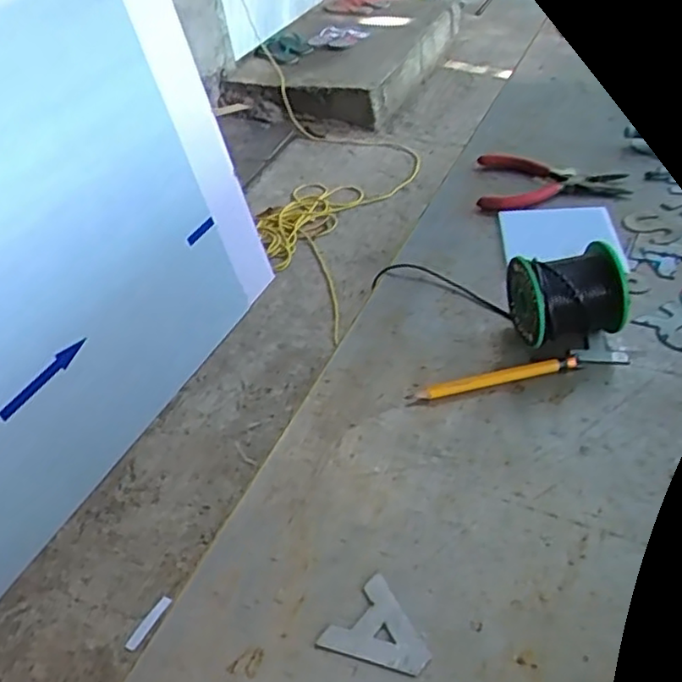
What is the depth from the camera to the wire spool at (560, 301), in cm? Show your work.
Opposite edges: (507, 306), (627, 283)
Actual size across the line of sight: about 9.6 cm
Apparent size = sqrt((627 - 507)^2 + (306 - 283)^2) = 122 px
Focal length: about 680 px
Depth = focal length * actual size / apparent size = 680 * 9.6 / 122 = 53.5 cm
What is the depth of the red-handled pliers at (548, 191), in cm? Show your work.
Opposite edges: (482, 196), (628, 196)
Actual size across the line of sight: about 15.8 cm
Apparent size = 628 - 482 = 146 px
Depth = focal length * actual size / apparent size = 680 * 15.8 / 146 = 73.6 cm
